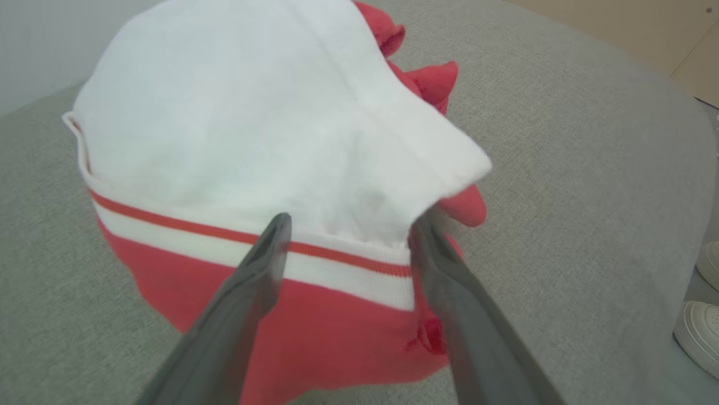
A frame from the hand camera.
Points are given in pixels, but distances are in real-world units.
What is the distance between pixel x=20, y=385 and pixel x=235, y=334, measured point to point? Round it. 13 cm
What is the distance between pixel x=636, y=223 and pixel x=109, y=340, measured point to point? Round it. 32 cm
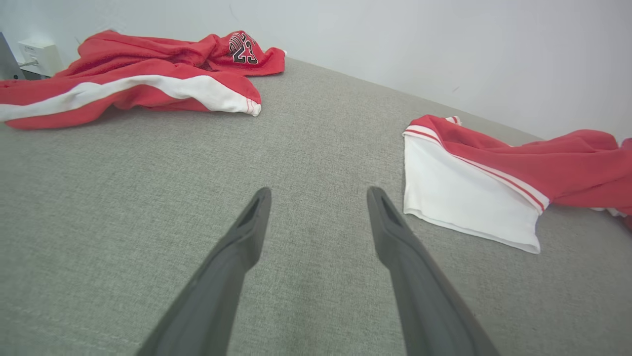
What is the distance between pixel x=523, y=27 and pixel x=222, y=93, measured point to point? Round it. 65 cm
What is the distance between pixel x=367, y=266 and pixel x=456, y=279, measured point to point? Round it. 7 cm
